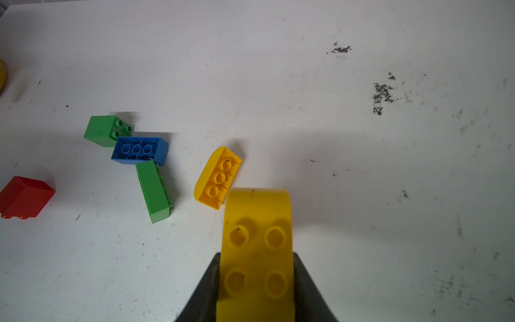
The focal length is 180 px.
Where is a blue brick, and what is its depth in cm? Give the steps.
Location: (135, 150)
Endpoints: (114, 149), (167, 151)
Apparent size = sqrt((167 - 114)^2 + (151 - 149)^2) = 53 px
Actual size: about 7.1 cm
Depth = focal length * actual size / apparent size = 180 * 7.1 / 53 = 24.1 cm
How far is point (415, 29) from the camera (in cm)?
27.2
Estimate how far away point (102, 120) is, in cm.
24.8
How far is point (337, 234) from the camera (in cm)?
19.9
